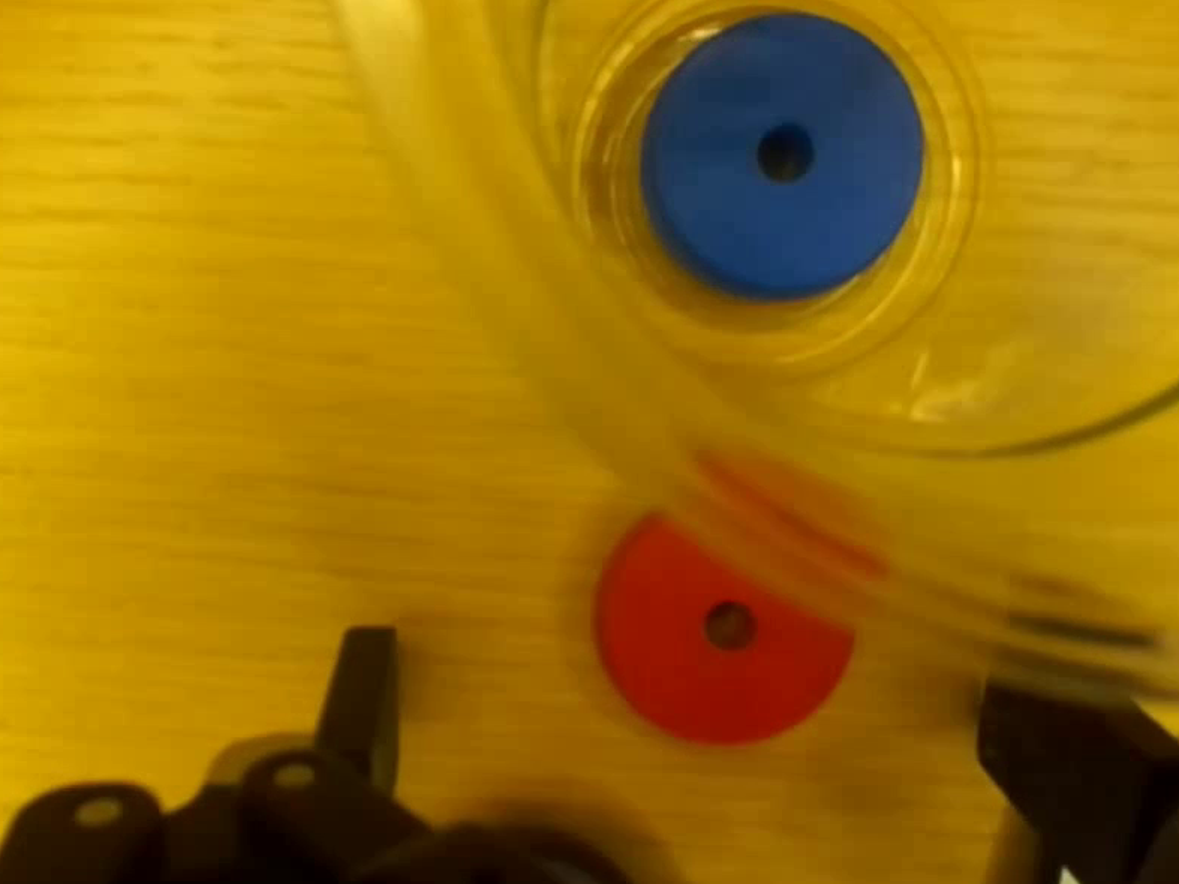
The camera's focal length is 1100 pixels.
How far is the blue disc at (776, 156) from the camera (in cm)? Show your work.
True size ≈ 3.6 cm
Edges: (643, 156), (922, 156)
Size in pixels = 922 - 643 = 279 px
Depth = focal length × true size / size in pixels = 1100 × 3.6 / 279 = 14.2 cm
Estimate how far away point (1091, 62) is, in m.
0.155
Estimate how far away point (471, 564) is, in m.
0.159
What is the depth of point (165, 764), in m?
0.163
